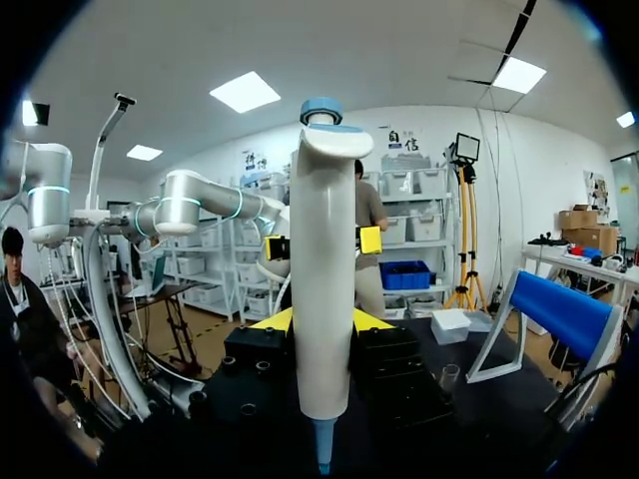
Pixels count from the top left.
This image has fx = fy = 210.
<question>From where the camera is, is the spot at pixel [423, 167] the more distant one compared to the spot at pixel [149, 195]?</question>
<answer>No.</answer>
<question>Depth estimate for the spot at pixel [369, 88], please.</question>
<answer>It's about 6.2 ft away.</answer>
<question>what is distance of the spot at pixel [416, 139] to the camera</question>
<answer>About 7.1 ft.</answer>
<question>distance camera the spot at pixel [471, 373]</question>
<answer>Close to 1.0 ft.</answer>
<question>Depth check: which is nearer the camera, the spot at pixel [183, 322] or the spot at pixel [246, 322]?</question>
<answer>That's the spot at pixel [183, 322].</answer>
<question>What is the distance between the spot at pixel [246, 322] and the spot at pixel [416, 139], measured point to point?</question>
<answer>Roughly 10.0 ft.</answer>
